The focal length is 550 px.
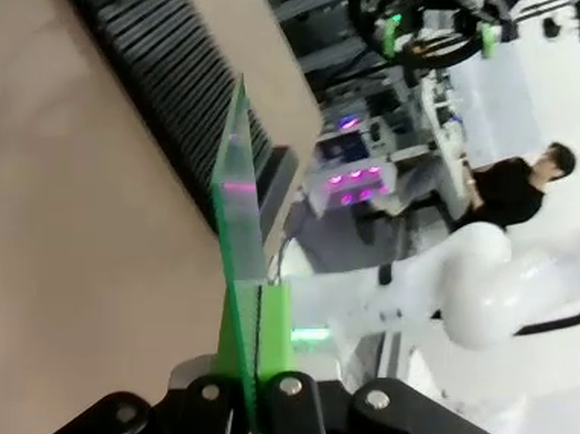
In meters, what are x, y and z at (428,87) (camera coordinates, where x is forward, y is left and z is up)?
(2.531, -0.669, 0.606)

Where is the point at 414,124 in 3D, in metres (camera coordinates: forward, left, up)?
(2.754, -0.644, 0.466)

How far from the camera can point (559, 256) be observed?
2.500ft

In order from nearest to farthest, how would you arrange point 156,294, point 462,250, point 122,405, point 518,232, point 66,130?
point 122,405, point 66,130, point 156,294, point 462,250, point 518,232

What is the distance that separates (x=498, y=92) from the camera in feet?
7.862

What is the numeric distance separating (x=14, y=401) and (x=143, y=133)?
0.293 metres

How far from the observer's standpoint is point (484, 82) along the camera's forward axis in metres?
2.394

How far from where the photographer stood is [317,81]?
2.561m

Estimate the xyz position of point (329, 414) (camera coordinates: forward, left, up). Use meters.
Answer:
(0.108, -0.008, -0.040)

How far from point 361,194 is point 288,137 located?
2125 millimetres

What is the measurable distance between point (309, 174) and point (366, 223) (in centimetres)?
72.2

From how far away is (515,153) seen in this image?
252.8cm

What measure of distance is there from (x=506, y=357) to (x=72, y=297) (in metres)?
2.884

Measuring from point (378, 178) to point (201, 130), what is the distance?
2.284m

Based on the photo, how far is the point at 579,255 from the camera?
0.745 meters

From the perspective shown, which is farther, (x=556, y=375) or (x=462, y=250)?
(x=556, y=375)

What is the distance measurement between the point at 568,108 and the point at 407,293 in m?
3.915

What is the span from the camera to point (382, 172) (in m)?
2.782

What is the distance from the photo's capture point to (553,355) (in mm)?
2676

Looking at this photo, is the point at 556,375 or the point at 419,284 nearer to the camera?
the point at 419,284

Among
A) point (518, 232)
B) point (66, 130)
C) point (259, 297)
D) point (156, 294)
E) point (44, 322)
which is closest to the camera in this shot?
point (259, 297)

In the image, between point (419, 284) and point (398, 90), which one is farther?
point (398, 90)

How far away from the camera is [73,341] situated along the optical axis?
1.328 feet
